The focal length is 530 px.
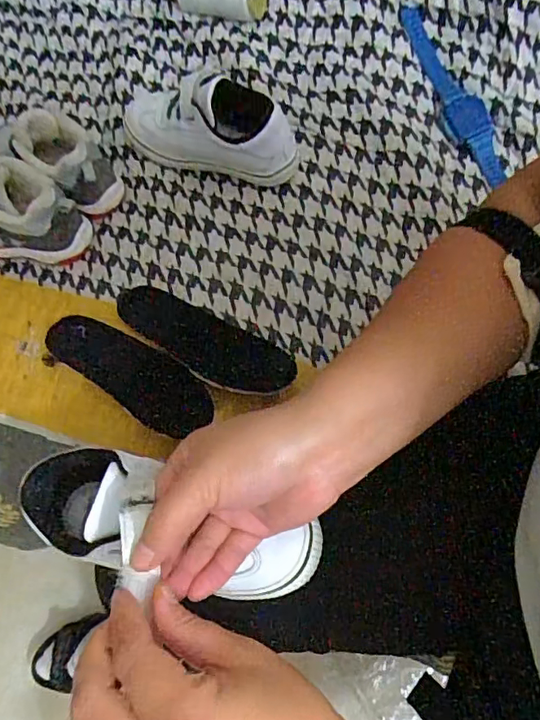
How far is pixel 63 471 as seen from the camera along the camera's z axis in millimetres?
336

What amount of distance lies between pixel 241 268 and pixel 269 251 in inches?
1.34

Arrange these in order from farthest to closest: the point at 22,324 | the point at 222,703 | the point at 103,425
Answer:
1. the point at 22,324
2. the point at 103,425
3. the point at 222,703

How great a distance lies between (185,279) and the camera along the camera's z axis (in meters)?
0.54

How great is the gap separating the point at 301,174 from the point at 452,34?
24.0cm

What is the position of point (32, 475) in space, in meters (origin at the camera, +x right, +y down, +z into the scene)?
(-0.144, 0.072, 0.329)

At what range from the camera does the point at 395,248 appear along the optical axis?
1.811 feet

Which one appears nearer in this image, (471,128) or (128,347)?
(128,347)

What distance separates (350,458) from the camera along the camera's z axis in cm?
26.1

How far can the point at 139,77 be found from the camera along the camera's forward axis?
652mm

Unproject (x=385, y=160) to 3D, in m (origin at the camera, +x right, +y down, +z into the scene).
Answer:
(0.124, -0.206, 0.581)

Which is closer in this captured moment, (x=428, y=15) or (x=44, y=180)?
(x=44, y=180)

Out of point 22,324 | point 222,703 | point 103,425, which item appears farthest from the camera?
point 22,324

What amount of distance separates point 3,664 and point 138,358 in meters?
0.61

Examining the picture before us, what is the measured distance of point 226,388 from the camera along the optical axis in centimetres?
47.4

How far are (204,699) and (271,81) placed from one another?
23.84 inches

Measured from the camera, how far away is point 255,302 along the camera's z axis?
1.729ft

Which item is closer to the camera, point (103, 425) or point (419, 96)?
point (103, 425)

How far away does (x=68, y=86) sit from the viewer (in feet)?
2.25

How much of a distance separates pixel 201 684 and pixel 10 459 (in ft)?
1.26

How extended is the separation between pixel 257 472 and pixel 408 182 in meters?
0.42

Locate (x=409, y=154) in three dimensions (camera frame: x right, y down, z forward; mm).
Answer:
(146, -209, 571)

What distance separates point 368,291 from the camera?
532mm
